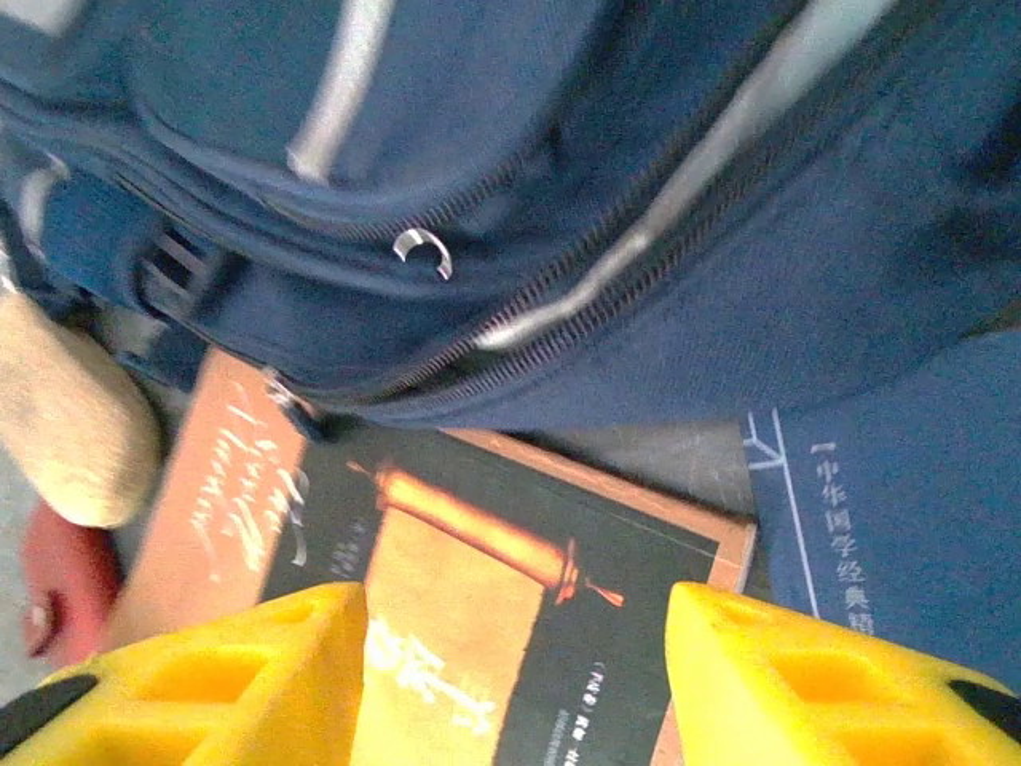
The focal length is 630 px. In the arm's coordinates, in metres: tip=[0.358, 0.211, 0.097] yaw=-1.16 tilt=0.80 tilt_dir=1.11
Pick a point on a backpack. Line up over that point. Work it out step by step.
Backpack: pixel (512, 214)
Going straight down, the gripper lands at: (668, 555)
Gap right in the picture ~ -0.015 m
Gap up in the picture ~ 0.072 m
Picture right, in the arm's axes = (cos(yaw), sin(yaw)) = (cos(-1.16), sin(-1.16)) = (0.399, -0.917)
Picture up, in the arm's axes = (-sin(yaw), cos(yaw)) = (0.917, 0.399)
Move = gap right * picture right + gap up * picture up = -0.015 * (0.399, -0.917) + 0.072 * (0.917, 0.399) = (0.060, 0.042) m
Goal = tip + move = (0.358, 0.211) + (0.060, 0.042) = (0.418, 0.253) m
Length of the move = sqrt(0.060**2 + 0.042**2) = 0.073 m
Lined up before moving (within 0.02 m)? 0.073 >= 0.02, so no
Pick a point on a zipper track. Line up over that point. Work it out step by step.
Zipper track: pixel (745, 171)
Going straight down, the gripper lands at: (668, 555)
Gap right in the picture ~ 0.032 m
Gap up in the picture ~ 0.068 m
Picture right, in the arm's axes = (cos(yaw), sin(yaw)) = (cos(-1.16), sin(-1.16)) = (0.399, -0.917)
Picture up, in the arm's axes = (-sin(yaw), cos(yaw)) = (0.917, 0.399)
Move = gap right * picture right + gap up * picture up = 0.032 * (0.399, -0.917) + 0.068 * (0.917, 0.399) = (0.075, -0.002) m
Goal = tip + move = (0.358, 0.211) + (0.075, -0.002) = (0.433, 0.209) m
Length of the move = sqrt(0.075**2 + (-0.002)**2) = 0.075 m
Lined up before moving (within 0.02 m)? 0.075 >= 0.02, so no
